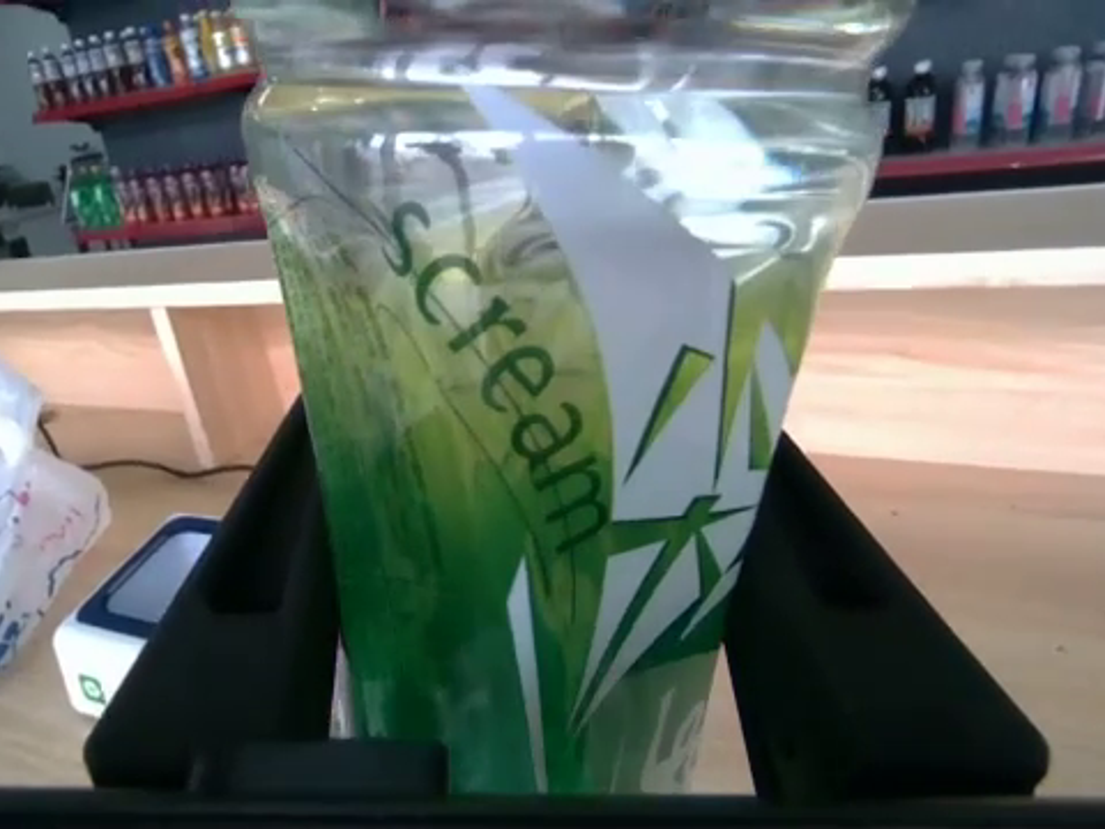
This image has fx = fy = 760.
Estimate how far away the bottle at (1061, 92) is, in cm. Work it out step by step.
True size ≈ 17.8 cm
Endpoints: (1055, 142), (1067, 46)
Apparent size = sqrt((1067 - 1055)^2 + (142 - 46)^2) = 97 px
Depth = focal length * true size / apparent size = 760 * 17.8 / 97 = 139.5 cm
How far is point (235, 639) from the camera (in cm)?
7.6
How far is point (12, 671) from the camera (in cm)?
47.1
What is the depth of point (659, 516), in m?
0.078
